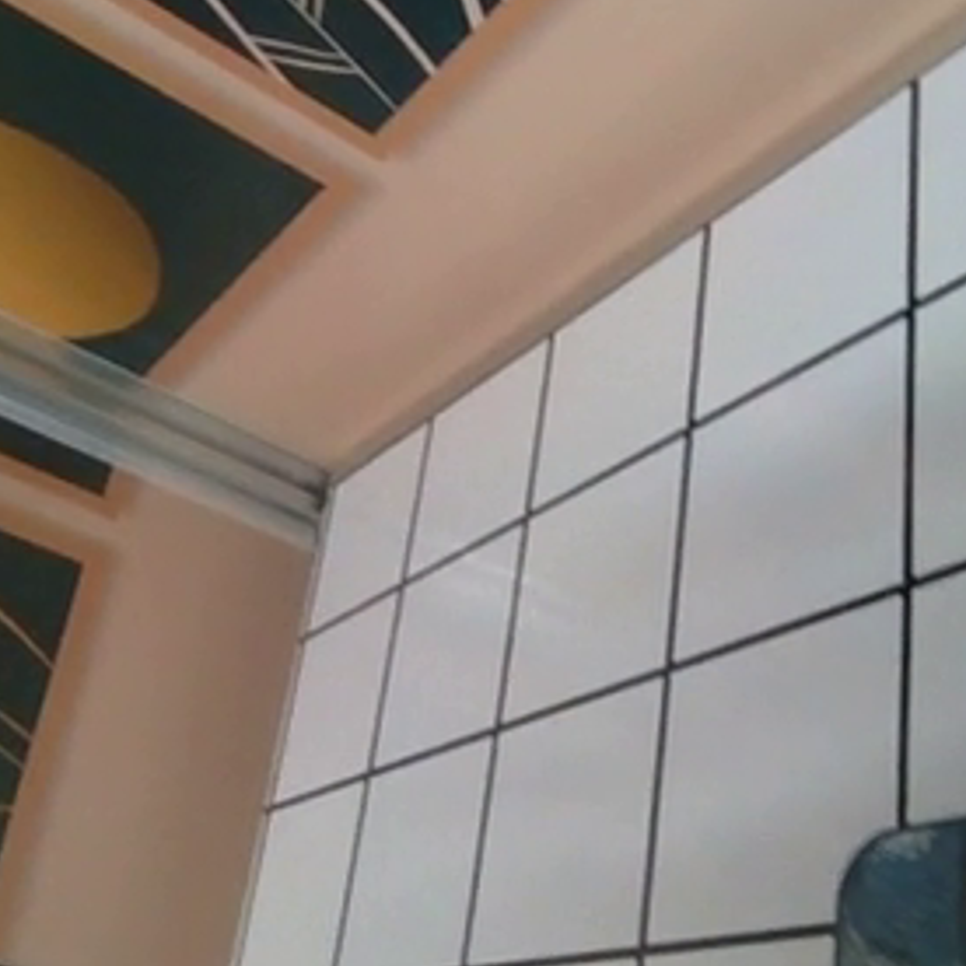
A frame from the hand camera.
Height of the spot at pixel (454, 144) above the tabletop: 8 cm
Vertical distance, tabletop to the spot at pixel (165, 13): 21 cm
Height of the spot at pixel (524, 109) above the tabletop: 7 cm
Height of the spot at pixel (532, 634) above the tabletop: 0 cm
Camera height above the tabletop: 30 cm
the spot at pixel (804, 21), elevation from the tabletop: 2 cm
